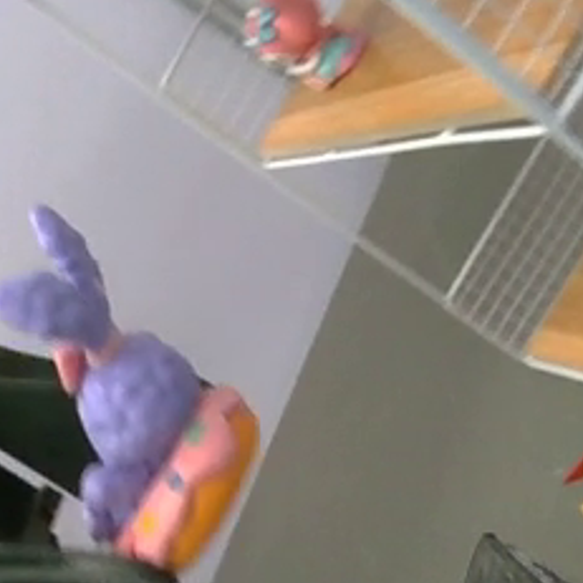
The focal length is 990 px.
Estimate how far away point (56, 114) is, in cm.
96.3
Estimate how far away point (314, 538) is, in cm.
82.6
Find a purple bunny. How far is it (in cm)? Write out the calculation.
Location: (135, 384)
Opposite edges: (35, 207), (154, 475)
Size in pixels = √((154 - 35)² + (475 - 207)²) = 293 px
Actual size ≈ 7.2 cm
Depth = focal length · actual size / size in pixels = 990 · 7.2 / 293 = 24.3 cm
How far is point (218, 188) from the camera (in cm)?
102.5
